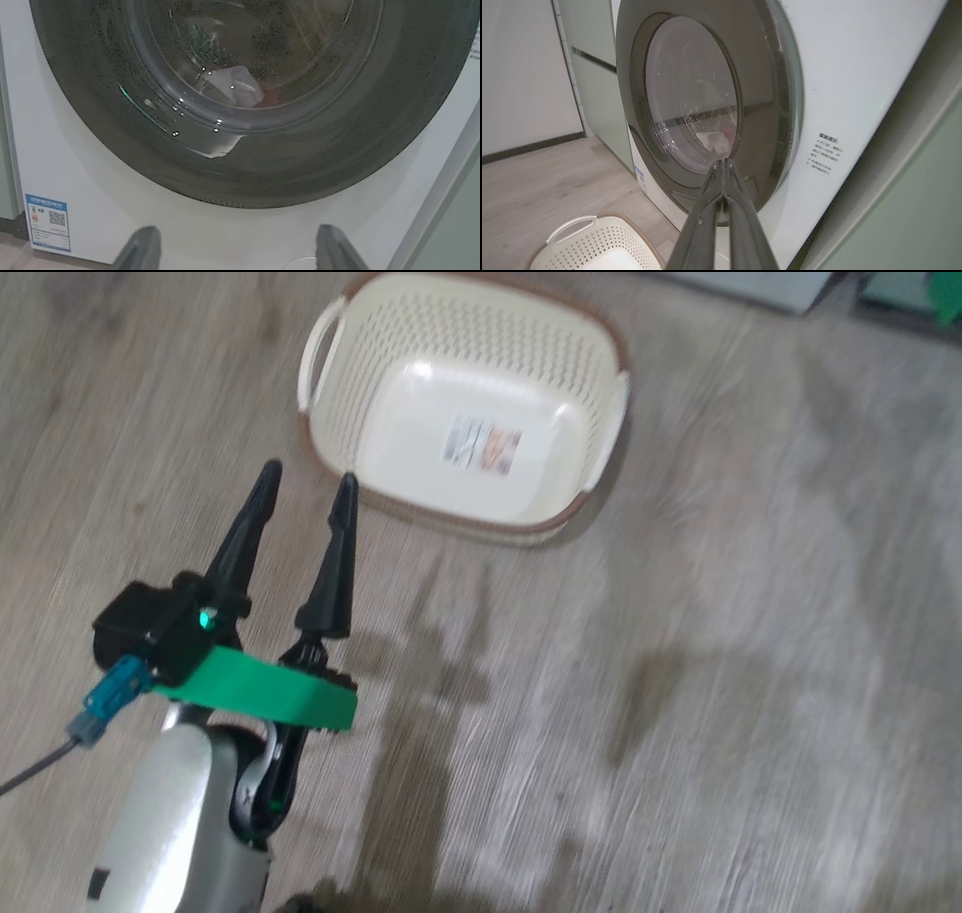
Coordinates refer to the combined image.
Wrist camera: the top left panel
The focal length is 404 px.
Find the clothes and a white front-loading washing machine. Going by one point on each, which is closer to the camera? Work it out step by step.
Clothes: at (234, 84), depth ≈ 54.1 cm
White front-loading washing machine: at (89, 203), depth ≈ 63.5 cm
Comparison: 54.1 < 63.5
Closer: clothes
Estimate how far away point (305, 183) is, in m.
0.534
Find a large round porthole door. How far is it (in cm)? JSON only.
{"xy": [252, 46], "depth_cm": 50.9}
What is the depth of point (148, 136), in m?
0.532
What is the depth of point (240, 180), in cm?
54.5
